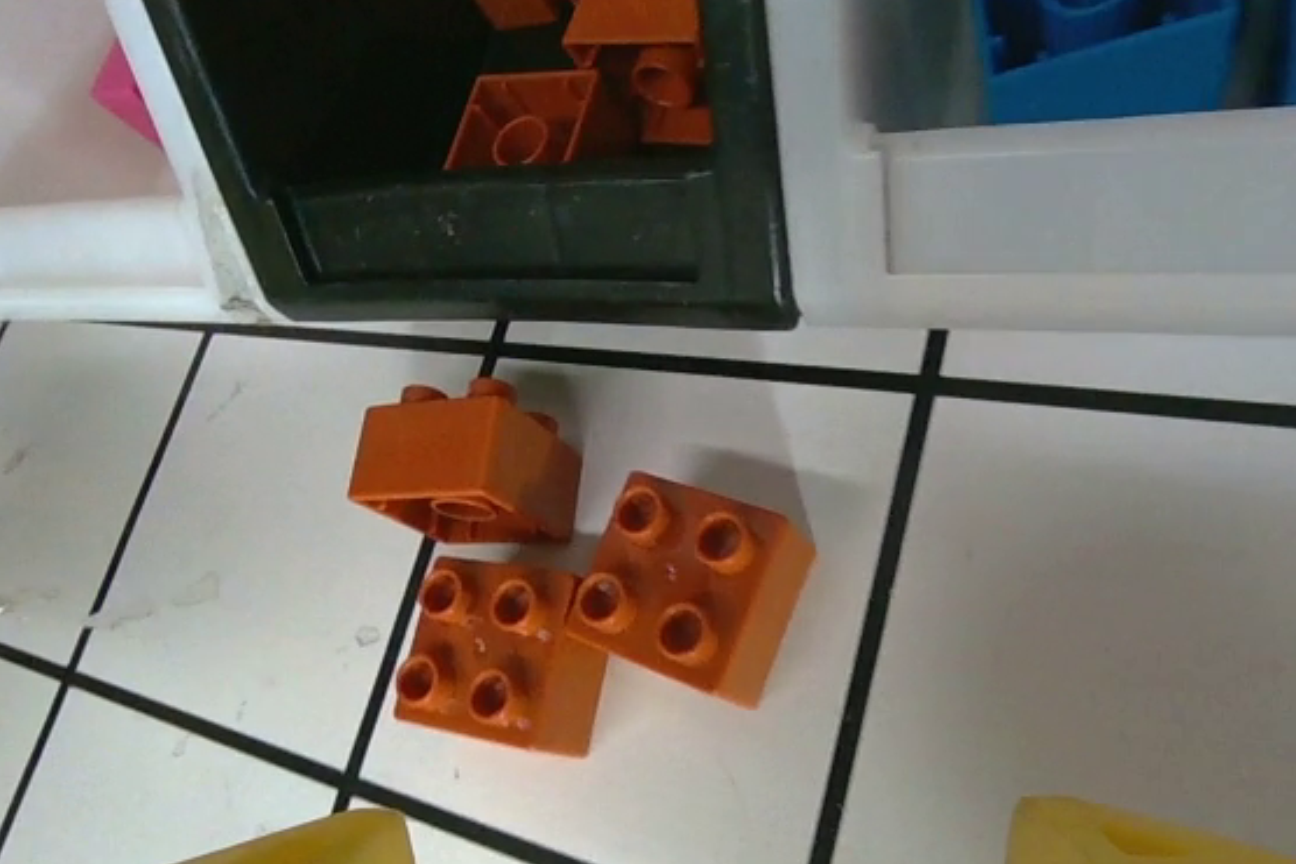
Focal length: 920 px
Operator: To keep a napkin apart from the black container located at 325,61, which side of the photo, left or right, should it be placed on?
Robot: right
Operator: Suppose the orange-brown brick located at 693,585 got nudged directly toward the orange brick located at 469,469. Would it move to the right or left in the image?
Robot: left
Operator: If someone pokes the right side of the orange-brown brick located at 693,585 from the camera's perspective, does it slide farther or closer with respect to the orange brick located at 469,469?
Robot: closer
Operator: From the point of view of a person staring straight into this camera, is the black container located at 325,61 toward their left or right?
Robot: right
